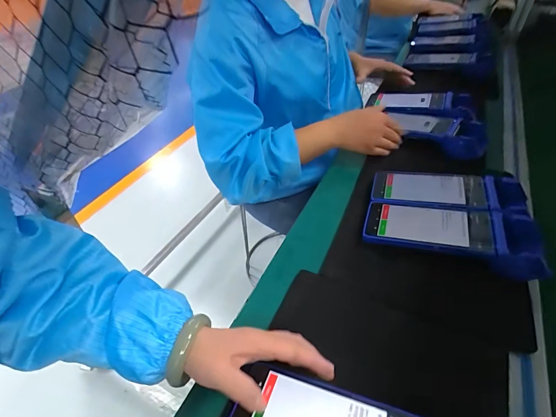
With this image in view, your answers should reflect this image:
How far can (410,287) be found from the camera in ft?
1.316

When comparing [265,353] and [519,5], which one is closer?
[265,353]

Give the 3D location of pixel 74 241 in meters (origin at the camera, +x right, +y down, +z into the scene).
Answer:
(-0.205, 0.033, 0.327)

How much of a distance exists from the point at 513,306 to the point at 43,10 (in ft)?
1.518

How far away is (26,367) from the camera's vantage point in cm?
29.0

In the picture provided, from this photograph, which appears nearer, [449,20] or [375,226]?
[375,226]

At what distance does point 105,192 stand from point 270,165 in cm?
174.5

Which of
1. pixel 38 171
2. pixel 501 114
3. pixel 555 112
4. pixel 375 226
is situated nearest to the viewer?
pixel 38 171

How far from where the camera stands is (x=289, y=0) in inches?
22.60

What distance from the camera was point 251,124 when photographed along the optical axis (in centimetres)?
57.5

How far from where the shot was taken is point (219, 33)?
1.678 ft

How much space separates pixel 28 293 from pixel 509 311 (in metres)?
0.477

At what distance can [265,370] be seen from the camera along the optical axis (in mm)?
331

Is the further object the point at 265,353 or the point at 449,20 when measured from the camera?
the point at 449,20

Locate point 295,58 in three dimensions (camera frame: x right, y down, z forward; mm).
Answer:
(35, -292, 629)

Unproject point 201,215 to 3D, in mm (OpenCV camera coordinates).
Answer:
(-382, 35, 1617)

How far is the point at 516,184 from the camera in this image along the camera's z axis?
0.465 metres

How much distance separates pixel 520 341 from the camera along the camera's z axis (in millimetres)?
353

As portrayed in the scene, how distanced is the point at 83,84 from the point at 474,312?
0.417 m

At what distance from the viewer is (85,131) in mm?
189

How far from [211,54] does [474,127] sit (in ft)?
1.527

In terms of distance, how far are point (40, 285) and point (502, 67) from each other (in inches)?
36.00

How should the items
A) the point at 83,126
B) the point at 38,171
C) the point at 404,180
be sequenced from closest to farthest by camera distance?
the point at 83,126 < the point at 38,171 < the point at 404,180
